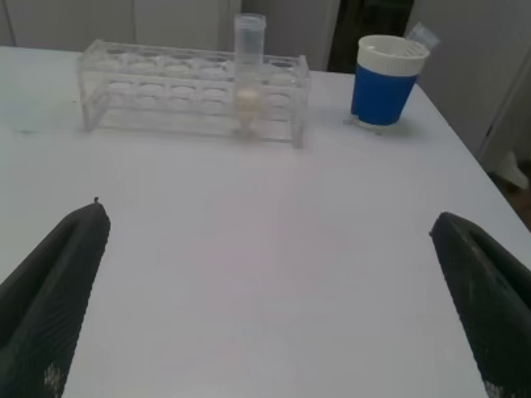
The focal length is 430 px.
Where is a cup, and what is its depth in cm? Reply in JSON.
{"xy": [391, 54], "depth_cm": 49.0}
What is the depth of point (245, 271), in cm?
32.1
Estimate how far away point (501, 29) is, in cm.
133.1
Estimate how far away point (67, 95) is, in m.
0.533
